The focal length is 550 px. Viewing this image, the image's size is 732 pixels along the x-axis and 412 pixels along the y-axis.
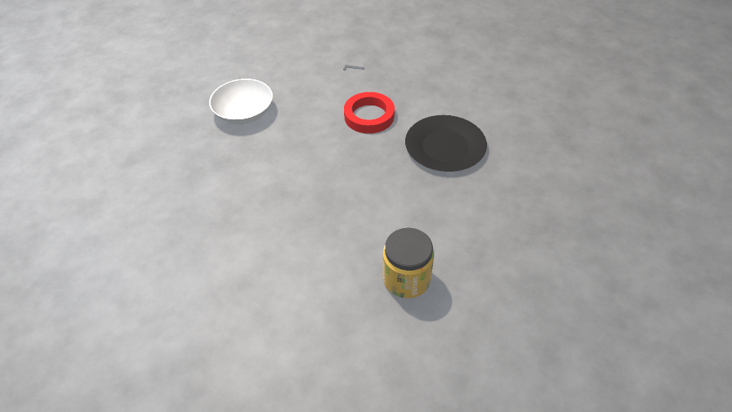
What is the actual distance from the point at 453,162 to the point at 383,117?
0.19 meters

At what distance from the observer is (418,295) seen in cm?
93.0

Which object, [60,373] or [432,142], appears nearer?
[60,373]

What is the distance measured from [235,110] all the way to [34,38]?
0.66m

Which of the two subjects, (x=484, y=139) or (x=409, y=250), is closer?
(x=409, y=250)

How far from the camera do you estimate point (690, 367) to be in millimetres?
848

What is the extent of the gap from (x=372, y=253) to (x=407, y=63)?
56.8cm

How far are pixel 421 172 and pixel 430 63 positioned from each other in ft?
1.21

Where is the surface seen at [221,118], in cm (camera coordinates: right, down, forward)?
(-30.8, -18.7, 118.2)

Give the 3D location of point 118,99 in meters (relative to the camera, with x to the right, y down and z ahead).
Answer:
(-0.575, -0.248, 1.288)

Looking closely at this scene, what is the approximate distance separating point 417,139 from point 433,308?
39.6cm

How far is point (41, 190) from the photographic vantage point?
1111 millimetres

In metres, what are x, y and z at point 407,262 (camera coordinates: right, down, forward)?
(0.064, 0.089, 0.864)

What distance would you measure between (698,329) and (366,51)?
0.93 m

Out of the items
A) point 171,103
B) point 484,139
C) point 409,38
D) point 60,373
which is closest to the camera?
point 60,373

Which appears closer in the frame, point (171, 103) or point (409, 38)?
point (171, 103)

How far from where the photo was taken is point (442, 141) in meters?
1.17

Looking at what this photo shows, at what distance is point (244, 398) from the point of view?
2.727ft

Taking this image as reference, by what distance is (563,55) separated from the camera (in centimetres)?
135.9

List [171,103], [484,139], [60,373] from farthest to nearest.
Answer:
[171,103] > [484,139] > [60,373]

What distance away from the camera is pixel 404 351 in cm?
87.4

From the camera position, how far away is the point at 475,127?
1181mm

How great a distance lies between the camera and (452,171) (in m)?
1.10
